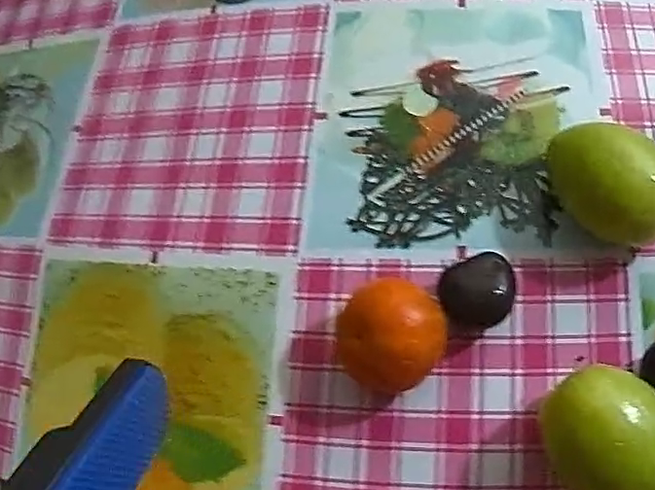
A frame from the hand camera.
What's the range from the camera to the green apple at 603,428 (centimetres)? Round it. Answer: Close to 16cm.
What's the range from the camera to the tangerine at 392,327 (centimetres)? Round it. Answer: Close to 18cm.
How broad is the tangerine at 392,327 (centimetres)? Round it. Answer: About 3cm.
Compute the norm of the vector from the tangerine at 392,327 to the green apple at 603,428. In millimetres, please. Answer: Approximately 71mm.
